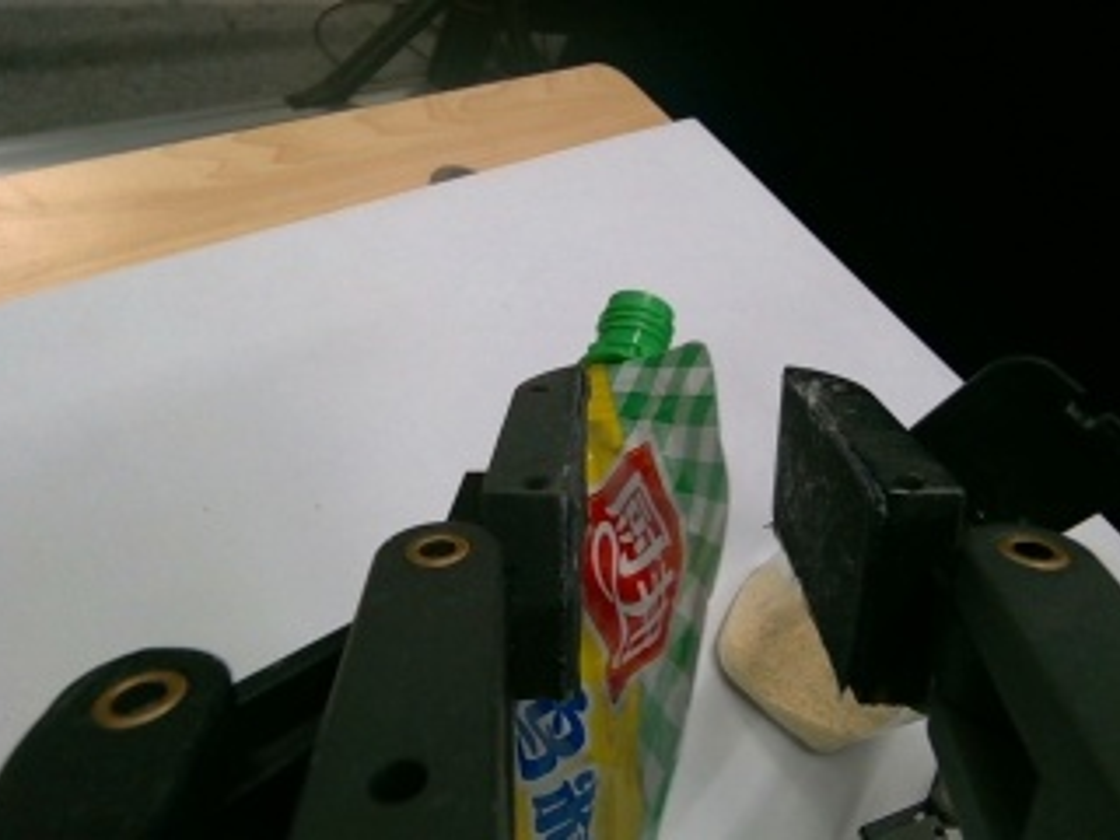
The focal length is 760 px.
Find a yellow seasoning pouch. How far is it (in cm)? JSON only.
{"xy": [600, 736], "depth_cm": 12.0}
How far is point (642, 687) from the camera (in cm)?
12.1
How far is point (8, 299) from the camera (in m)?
0.287
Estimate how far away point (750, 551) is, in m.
0.386
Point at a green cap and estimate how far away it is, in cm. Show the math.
Position in the image: (638, 323)
Edges: (600, 327), (673, 327)
Span in the image = 673 − 600 = 73 px
True span ≈ 1.6 cm
Distance from the camera = focal length × true span ÷ span in the image = 760 × 1.6 ÷ 73 = 16.7 cm
